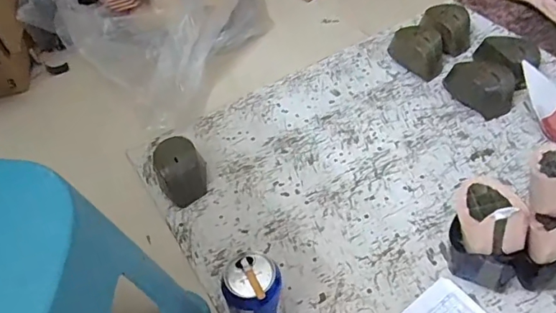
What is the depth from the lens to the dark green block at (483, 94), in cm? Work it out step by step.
Edge pixels: (442, 83), (516, 83)
Real size across the line of sight ≈ 12.1 cm
Apparent size = 516 - 442 = 74 px
Focal length ≈ 460 px
Depth = focal length · real size / apparent size = 460 · 12.1 / 74 = 75.2 cm
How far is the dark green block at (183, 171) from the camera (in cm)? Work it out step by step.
Edge pixels: (161, 141), (198, 198)
Real size across the line of sight ≈ 10.1 cm
Apparent size = √((198 - 161)² + (198 - 141)²) = 68 px
Depth = focal length · real size / apparent size = 460 · 10.1 / 68 = 68.3 cm
